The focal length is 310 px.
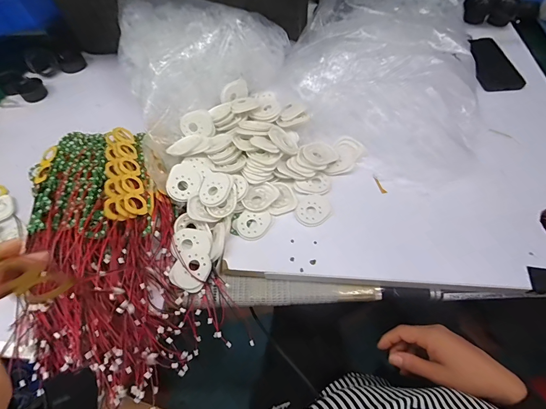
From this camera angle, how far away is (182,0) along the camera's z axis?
589mm

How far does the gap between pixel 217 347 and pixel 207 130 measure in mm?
799

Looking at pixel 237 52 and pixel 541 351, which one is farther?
pixel 541 351

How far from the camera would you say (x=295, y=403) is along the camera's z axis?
0.494 m

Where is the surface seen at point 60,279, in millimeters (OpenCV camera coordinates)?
(-263, 93, 384)

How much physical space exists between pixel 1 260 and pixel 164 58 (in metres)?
0.442

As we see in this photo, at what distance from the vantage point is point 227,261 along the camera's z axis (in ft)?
1.448

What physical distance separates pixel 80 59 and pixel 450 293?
2.879ft

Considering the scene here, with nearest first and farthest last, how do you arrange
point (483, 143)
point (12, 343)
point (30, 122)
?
point (12, 343)
point (483, 143)
point (30, 122)

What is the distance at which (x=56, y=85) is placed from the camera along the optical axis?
679 mm

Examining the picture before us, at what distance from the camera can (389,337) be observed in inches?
16.29

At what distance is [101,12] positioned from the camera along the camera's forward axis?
0.647m

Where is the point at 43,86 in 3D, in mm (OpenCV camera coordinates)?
(-490, -253, 662)

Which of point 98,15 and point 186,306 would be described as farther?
point 98,15

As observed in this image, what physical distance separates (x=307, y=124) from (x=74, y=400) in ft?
1.526

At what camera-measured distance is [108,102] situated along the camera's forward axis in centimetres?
64.6

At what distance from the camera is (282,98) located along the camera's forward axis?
0.598 m

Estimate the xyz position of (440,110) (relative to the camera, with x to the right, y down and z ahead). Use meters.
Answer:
(0.269, -0.151, 0.498)

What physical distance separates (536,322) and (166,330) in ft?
3.051

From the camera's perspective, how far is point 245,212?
47.6cm

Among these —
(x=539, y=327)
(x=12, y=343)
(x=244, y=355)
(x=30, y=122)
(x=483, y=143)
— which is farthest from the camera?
(x=244, y=355)

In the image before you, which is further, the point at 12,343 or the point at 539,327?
the point at 539,327

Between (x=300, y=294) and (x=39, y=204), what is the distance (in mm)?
389
